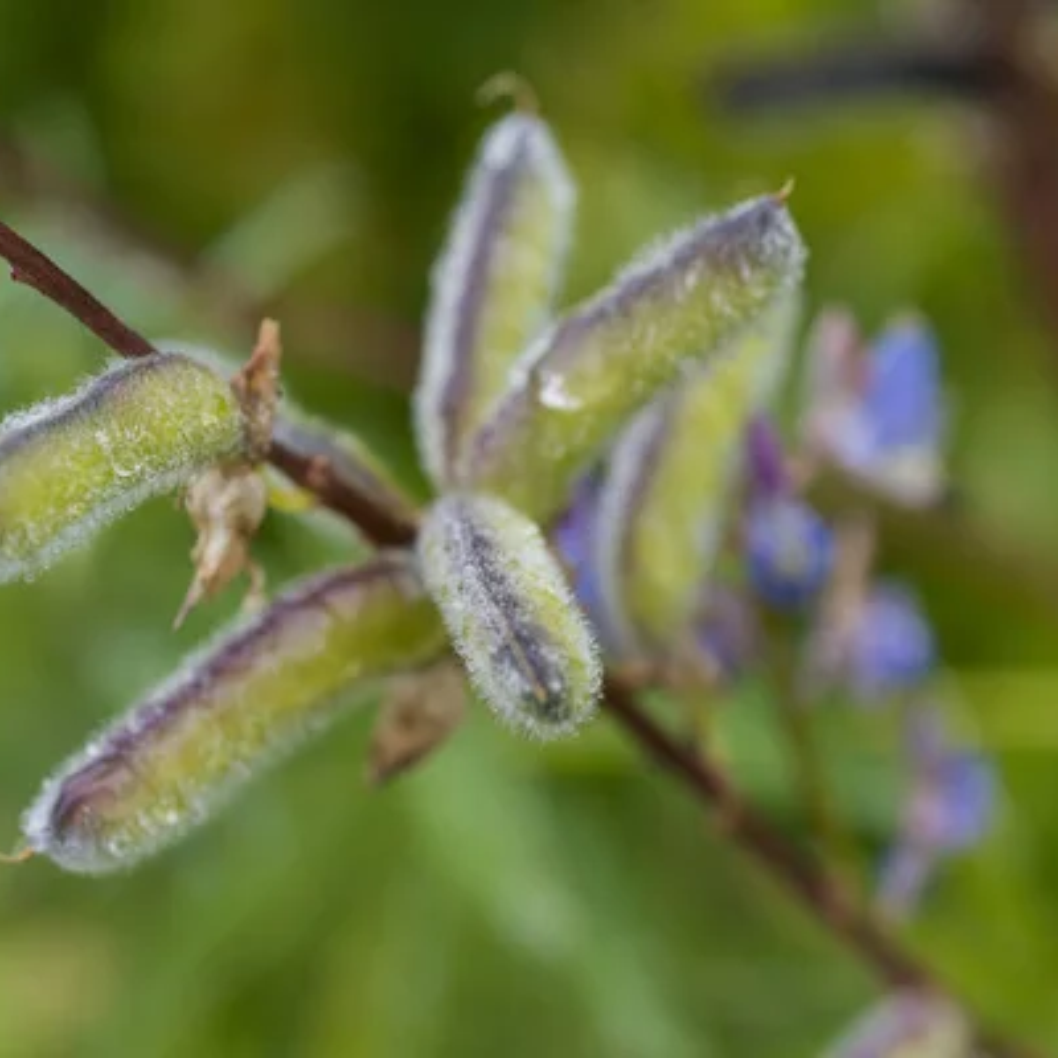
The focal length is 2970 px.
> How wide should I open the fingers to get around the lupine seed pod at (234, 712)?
about 7 mm
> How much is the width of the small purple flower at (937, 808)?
about 7 mm
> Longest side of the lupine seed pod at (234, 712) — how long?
about 27 mm
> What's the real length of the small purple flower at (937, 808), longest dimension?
about 16 mm
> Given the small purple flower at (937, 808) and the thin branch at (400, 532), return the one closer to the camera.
the thin branch
